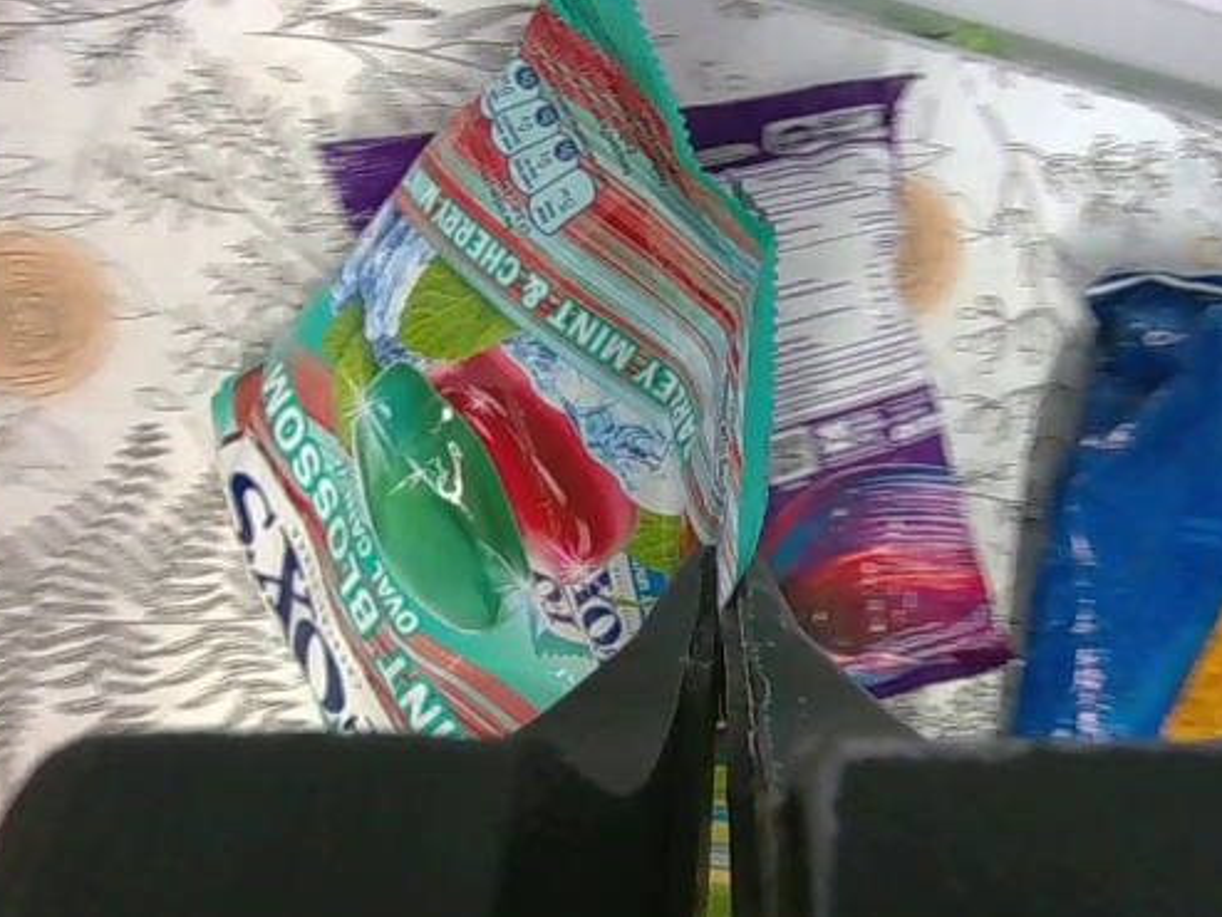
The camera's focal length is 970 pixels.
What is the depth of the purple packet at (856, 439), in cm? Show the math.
True size ≈ 15.2 cm
Endpoints: (794, 92), (901, 690)
Apparent size = √((901 - 794)² + (690 - 92)²) = 607 px
Depth = focal length × true size / apparent size = 970 × 15.2 / 607 = 24.3 cm
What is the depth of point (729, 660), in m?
0.098
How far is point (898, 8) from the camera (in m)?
0.264
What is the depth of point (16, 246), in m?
0.225
